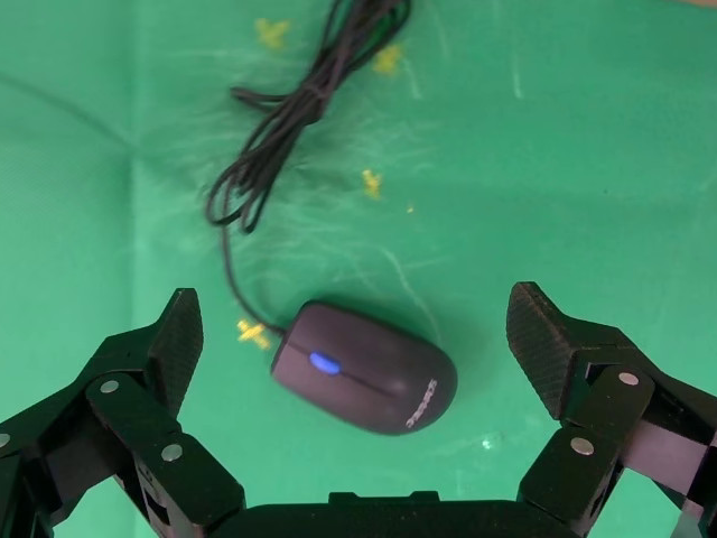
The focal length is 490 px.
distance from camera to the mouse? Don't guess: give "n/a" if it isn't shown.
26.5 centimeters

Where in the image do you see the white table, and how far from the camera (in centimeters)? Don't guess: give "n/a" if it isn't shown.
n/a

